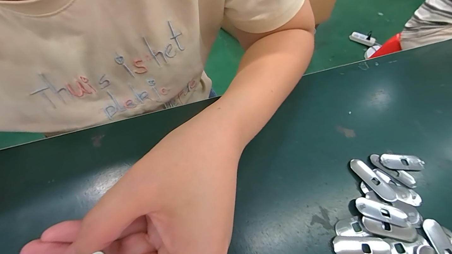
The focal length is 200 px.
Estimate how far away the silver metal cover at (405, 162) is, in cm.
23.1
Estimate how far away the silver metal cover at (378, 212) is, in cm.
19.8
